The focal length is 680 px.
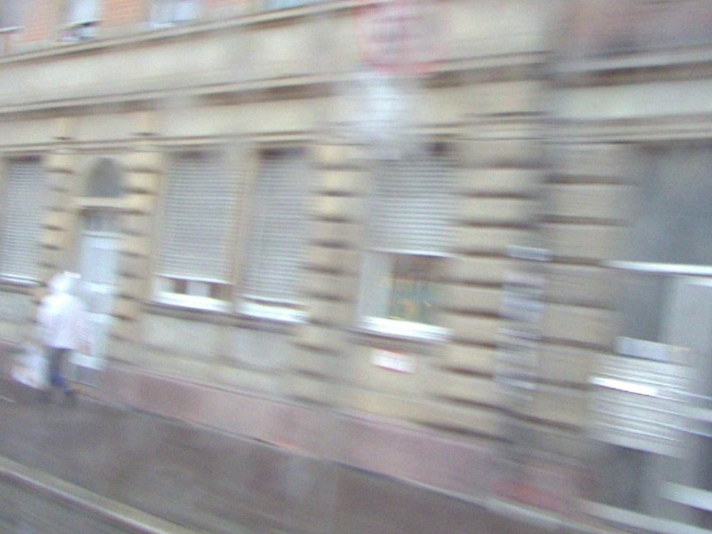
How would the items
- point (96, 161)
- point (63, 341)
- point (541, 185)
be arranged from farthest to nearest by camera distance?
point (96, 161)
point (63, 341)
point (541, 185)

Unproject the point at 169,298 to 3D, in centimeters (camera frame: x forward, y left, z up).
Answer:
(937, 256, -43)

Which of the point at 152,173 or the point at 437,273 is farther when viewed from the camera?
the point at 152,173

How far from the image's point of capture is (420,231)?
737cm

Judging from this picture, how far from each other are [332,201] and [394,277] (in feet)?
3.56

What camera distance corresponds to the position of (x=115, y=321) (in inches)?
368

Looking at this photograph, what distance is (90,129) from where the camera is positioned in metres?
10.2

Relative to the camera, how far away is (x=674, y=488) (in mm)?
5643

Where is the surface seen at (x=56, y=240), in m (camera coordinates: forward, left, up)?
(10.32, 4.47, 0.37)

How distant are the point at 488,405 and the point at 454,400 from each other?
36cm

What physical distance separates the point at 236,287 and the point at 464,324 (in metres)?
3.18

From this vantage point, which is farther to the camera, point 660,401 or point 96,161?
point 96,161

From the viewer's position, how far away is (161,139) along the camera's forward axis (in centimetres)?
941

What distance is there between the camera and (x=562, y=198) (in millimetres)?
6274

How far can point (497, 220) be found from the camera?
6598 millimetres

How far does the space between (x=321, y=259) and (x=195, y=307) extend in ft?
6.71

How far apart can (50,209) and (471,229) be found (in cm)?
697

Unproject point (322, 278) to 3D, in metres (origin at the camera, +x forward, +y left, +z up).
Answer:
(7.57, 0.37, -0.14)

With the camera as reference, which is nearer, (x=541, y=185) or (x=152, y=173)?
(x=541, y=185)

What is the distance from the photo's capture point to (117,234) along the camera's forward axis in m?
10.2

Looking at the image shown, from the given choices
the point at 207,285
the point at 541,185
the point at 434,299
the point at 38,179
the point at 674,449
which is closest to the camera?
the point at 674,449

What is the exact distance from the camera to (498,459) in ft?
19.7

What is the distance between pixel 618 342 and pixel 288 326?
3651 mm
